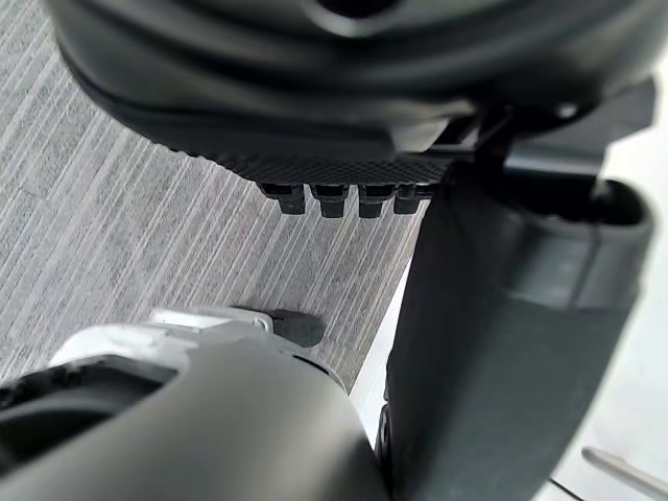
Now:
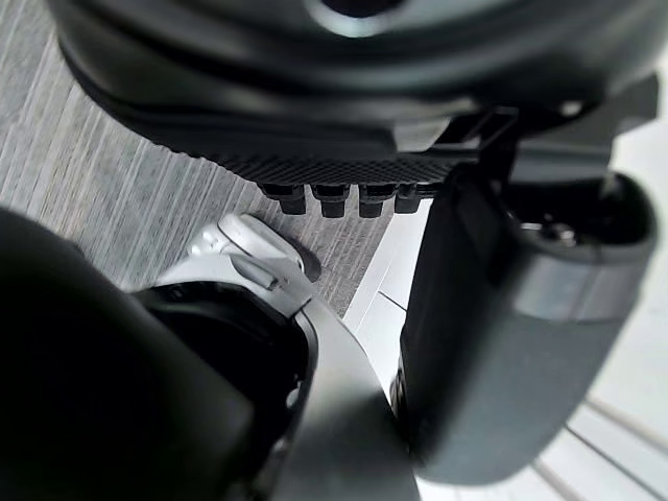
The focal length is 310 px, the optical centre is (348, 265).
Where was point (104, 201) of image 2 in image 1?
[112, 270]
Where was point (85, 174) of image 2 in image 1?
[97, 245]
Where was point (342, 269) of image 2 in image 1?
[347, 340]
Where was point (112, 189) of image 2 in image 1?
[120, 258]
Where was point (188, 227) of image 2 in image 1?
[189, 295]
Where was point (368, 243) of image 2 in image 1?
[374, 311]
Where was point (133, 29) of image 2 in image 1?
on the gripper
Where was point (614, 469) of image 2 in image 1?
out of view
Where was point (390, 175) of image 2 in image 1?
on the gripper
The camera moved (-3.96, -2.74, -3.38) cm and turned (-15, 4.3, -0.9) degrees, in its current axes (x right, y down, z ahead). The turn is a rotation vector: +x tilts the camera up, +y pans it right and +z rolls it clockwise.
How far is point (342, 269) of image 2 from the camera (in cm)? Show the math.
In image 1: (347, 340)
Lens distortion: small
Without the rotation = (347, 340) rotated by (15, -4.3, 0.9) degrees = (323, 257)
Shift in x = 323 - 342 = -19 px
Pixels from centre = 323 - 348 = -25 px
Depth = (focal length * move right - pixels from centre * move ahead) / shift = (310 * (-3.96) - (-25) * (-3.38)) / (-19) = (-1227.6 - 84.5) / (-19) = -1312.1 / (-19) = 69.1 cm
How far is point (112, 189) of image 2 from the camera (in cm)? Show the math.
In image 1: (120, 258)
Lens distortion: small
Without the rotation = (120, 258) rotated by (15, -4.3, 0.9) degrees = (71, 167)
Shift in x = 71 - 112 = -41 px
Pixels from centre = 71 - 348 = -277 px
Depth = (focal length * move right - pixels from centre * move ahead) / shift = (310 * (-3.96) - (-277) * (-3.38)) / (-41) = (-1227.6 - 936.26) / (-41) = -2163.86 / (-41) = 52.8 cm
